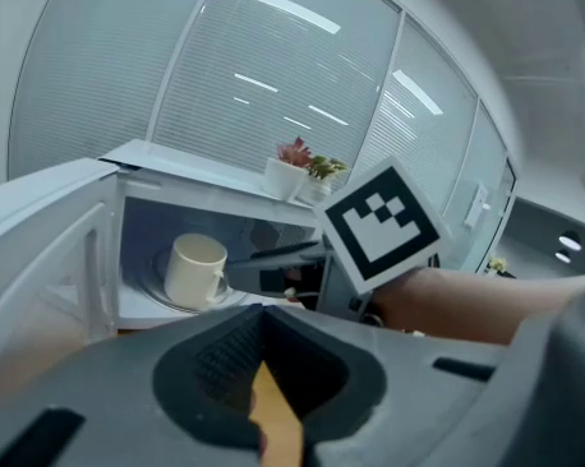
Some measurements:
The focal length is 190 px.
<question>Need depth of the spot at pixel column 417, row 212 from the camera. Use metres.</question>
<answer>0.102 metres</answer>
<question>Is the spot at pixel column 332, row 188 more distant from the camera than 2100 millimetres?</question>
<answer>No</answer>
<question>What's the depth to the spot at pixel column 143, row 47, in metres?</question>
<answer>0.480 metres</answer>
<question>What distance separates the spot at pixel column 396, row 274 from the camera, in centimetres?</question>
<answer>10.7 centimetres</answer>
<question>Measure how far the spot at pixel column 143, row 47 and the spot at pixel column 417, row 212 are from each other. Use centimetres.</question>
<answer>118.3 centimetres</answer>
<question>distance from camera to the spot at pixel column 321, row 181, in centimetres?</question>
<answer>28.9 centimetres</answer>
